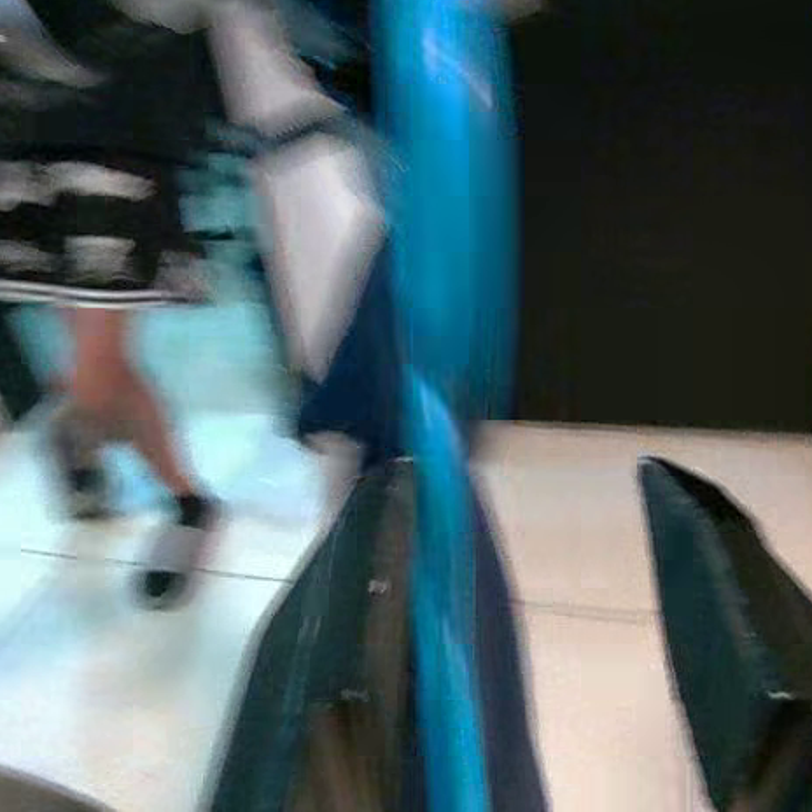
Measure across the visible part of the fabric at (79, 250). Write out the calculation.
Real size ≈ 19.1 cm
Opposite edges: (79, 158), (79, 305)
Apparent size = 305 − 158 = 147 px
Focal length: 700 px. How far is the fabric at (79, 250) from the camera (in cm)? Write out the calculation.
Depth = focal length × real size ÷ apparent size = 700 × 19.1 ÷ 147 = 91.0 cm
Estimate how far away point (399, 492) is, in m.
0.094
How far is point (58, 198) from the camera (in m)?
0.911
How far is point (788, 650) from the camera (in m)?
0.071
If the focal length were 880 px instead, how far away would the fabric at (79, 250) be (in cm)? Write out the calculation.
Depth = focal length × real size ÷ apparent size = 880 × 19.1 ÷ 147 = 114.3 cm
